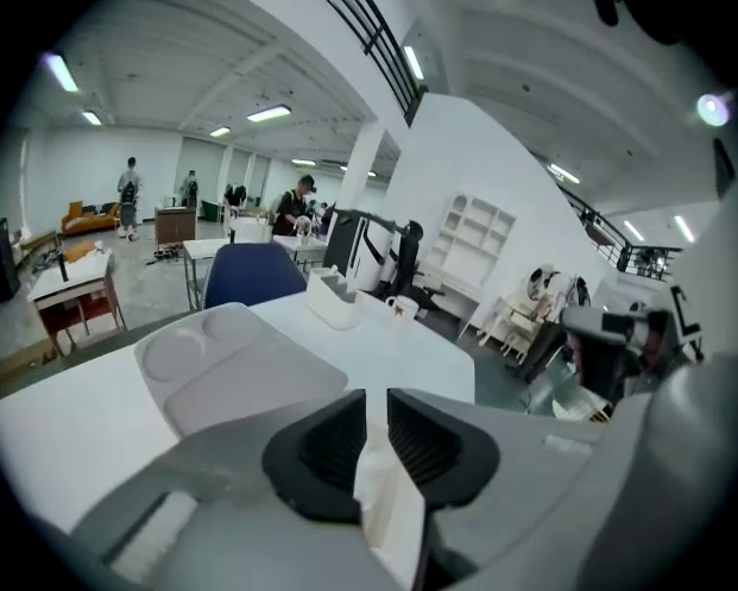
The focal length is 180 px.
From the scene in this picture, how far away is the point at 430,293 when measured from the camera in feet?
5.63

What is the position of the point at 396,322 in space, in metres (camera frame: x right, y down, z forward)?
(0.081, 0.081, 0.522)

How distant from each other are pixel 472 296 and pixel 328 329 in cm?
226.4

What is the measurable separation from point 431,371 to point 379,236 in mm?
1641

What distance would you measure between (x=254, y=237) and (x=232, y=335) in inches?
152.32

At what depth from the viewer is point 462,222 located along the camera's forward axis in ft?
7.60

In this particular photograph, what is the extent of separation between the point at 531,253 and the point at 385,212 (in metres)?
2.37

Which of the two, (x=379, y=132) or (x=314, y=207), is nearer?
(x=379, y=132)

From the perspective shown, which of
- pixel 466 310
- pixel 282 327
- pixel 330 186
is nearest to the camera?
pixel 282 327

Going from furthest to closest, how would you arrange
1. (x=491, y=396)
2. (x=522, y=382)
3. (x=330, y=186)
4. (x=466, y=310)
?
(x=330, y=186)
(x=466, y=310)
(x=522, y=382)
(x=491, y=396)

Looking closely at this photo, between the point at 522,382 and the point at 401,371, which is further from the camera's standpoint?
the point at 522,382

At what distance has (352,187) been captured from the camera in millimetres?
2115

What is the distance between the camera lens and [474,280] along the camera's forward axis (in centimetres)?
247.0

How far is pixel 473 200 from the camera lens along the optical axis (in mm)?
2170

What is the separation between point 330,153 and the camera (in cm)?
391.0

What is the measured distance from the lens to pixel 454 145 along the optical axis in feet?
6.93

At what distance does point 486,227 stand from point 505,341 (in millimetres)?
1825

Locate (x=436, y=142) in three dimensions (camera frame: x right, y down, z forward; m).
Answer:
(1.044, -2.394, 2.206)

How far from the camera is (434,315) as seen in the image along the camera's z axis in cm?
273.4

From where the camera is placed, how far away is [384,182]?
170.90 inches

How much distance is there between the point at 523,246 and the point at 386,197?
225.6cm

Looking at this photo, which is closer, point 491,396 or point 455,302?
point 491,396

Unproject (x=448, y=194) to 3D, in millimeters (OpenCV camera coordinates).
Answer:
(1182, -1515, 2353)
